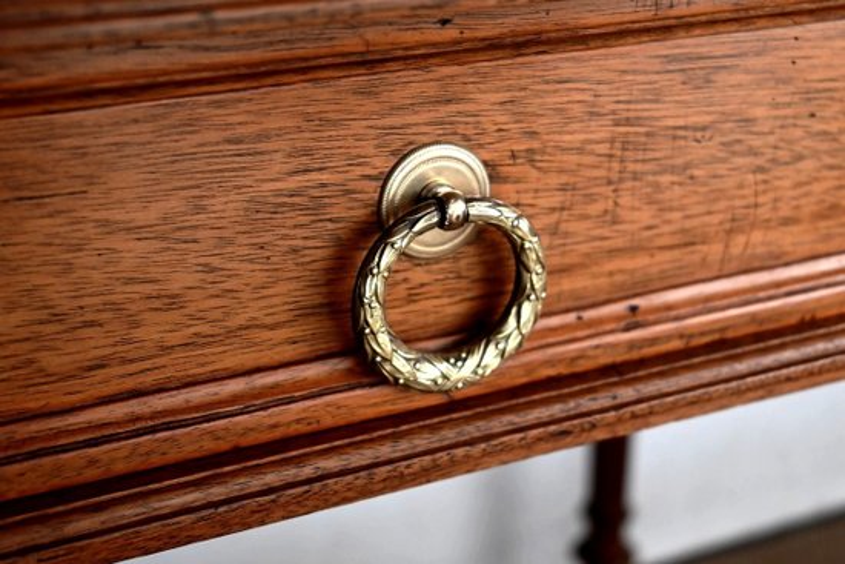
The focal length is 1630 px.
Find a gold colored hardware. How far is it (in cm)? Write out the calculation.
Location: (487, 346)
Edge pixels: (392, 380), (503, 205)
Size in the image = √((503 - 392)² + (380 - 205)²) = 207 px
Actual size ≈ 5.5 cm
Depth = focal length · actual size / size in the image = 1630 · 5.5 / 207 = 43.3 cm
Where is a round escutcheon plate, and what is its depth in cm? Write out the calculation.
Location: (427, 175)
Edge pixels: (406, 251), (455, 145)
Size in the image = √((455 - 406)² + (251 - 145)²) = 117 px
Actual size ≈ 3.1 cm
Depth = focal length · actual size / size in the image = 1630 · 3.1 / 117 = 43.2 cm
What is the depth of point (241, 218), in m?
0.41
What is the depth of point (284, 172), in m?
0.41
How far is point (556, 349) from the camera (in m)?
0.47
